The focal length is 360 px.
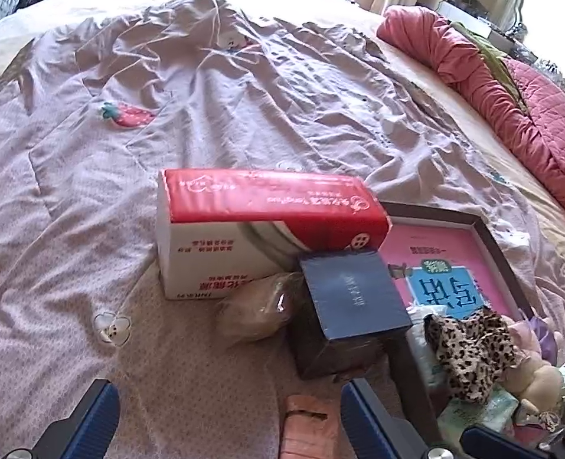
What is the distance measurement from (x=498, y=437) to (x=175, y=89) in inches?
21.23

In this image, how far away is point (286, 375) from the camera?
25.8cm

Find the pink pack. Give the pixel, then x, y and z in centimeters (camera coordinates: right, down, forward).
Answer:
(304,457), at (1.9, 14.7, 20.2)

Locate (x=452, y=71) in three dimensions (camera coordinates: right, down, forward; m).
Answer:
(0.537, -0.506, 0.970)

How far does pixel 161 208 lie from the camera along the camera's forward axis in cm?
25.7

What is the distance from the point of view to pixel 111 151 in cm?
37.1

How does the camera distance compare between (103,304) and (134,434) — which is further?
(103,304)

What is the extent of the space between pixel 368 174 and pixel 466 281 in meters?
0.179

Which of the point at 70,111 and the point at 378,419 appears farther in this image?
the point at 70,111

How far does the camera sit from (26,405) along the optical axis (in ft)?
0.557

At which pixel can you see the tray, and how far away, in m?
(491, 248), 0.425 m

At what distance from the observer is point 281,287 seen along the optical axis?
0.791ft

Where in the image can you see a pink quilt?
(555, 135)

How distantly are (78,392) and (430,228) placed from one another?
40.9 centimetres

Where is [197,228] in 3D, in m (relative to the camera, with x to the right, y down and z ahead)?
(-0.055, -0.001, 0.230)

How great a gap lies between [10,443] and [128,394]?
9.1cm

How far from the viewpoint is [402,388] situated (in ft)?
0.875

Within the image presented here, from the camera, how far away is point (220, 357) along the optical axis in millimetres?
249

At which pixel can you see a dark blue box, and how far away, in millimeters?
(346, 315), 239 millimeters

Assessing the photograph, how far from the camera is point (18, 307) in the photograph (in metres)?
0.219

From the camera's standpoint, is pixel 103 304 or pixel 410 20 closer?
pixel 103 304
